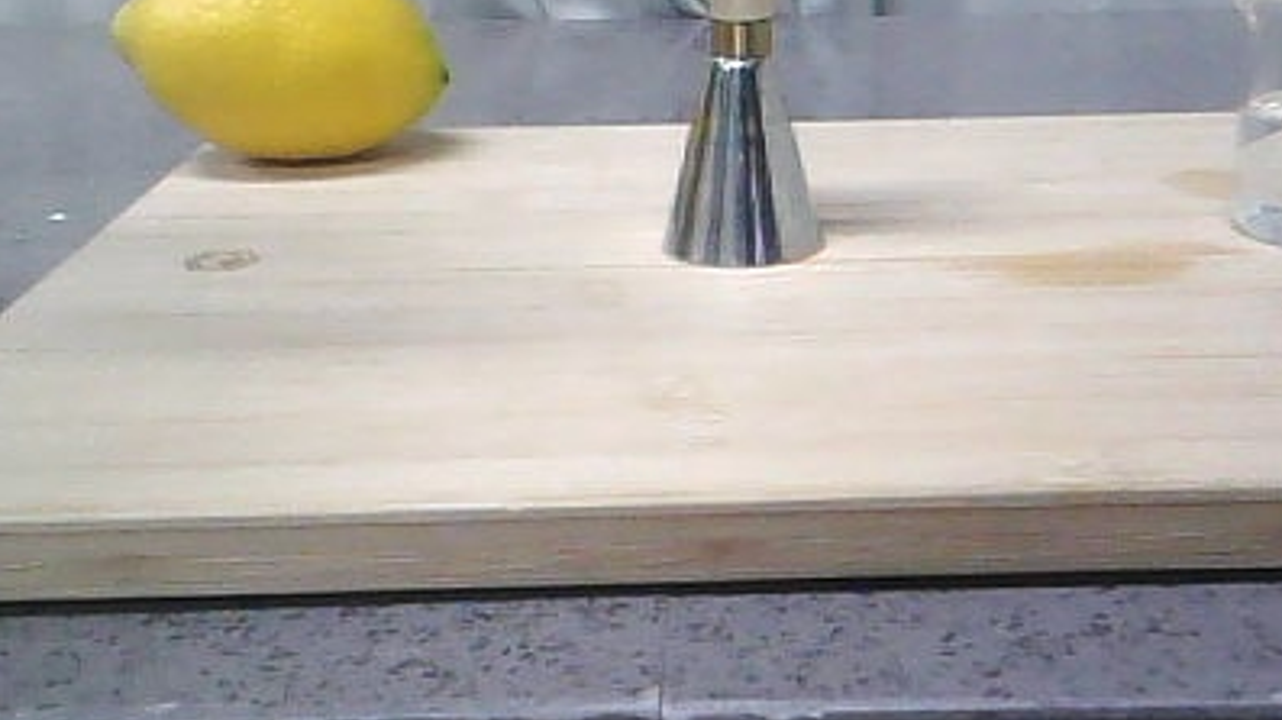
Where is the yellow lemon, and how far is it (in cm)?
(276, 46), 43.7 cm
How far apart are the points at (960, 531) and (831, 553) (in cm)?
2.2
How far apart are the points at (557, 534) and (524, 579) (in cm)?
1.0
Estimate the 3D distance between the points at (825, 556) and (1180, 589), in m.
0.06
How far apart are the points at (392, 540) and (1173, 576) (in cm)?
13.3
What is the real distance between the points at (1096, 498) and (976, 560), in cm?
2.3
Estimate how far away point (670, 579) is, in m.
0.27
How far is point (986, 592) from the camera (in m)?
0.27
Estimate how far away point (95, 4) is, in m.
0.84
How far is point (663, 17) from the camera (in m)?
0.82
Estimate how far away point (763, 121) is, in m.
0.38
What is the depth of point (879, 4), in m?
0.82
